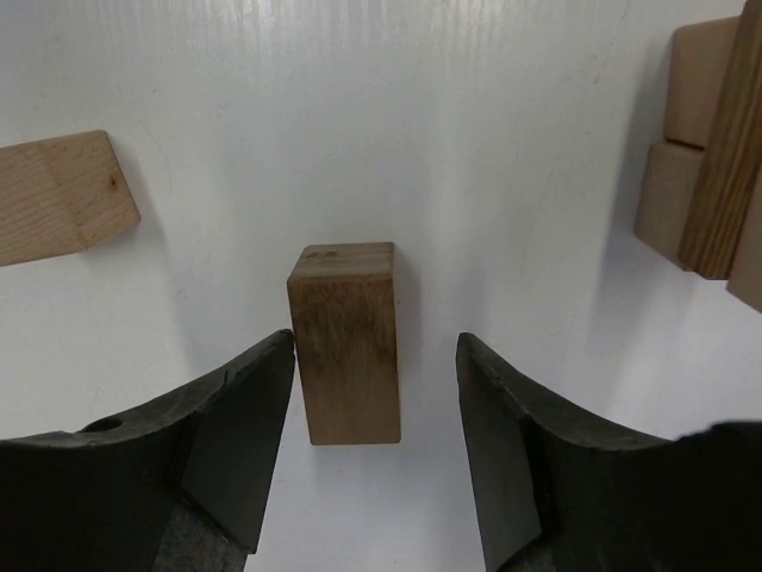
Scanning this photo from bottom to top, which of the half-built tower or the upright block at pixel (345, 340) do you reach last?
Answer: The half-built tower.
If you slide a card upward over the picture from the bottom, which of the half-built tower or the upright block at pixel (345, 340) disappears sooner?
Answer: The upright block.
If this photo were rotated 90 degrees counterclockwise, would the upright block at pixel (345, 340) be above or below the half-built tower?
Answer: Below.
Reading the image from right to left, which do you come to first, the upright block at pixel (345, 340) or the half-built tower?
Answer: The half-built tower.
